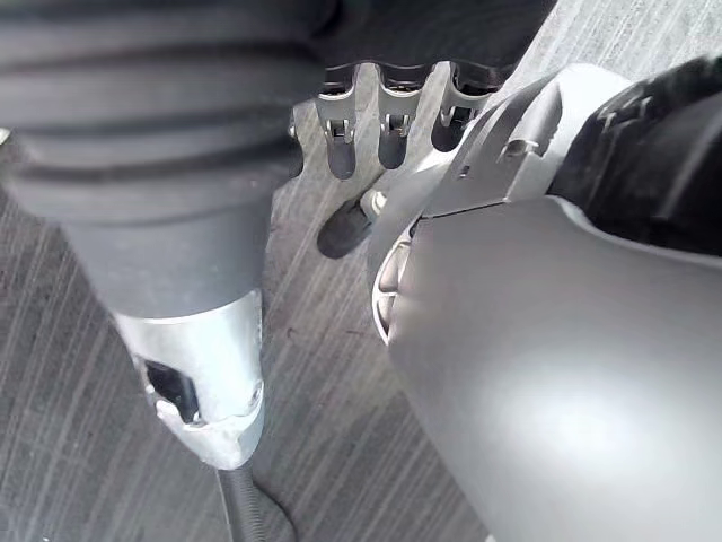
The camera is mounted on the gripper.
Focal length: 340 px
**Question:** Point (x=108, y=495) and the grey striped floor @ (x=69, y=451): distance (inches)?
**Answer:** 5.1 inches

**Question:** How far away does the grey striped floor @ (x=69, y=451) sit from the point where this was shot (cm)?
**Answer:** 70.9 centimetres

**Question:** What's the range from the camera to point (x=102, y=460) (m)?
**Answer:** 0.713 metres

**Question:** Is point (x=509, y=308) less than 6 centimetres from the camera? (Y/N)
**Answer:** N

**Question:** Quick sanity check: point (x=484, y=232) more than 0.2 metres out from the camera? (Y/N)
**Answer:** N

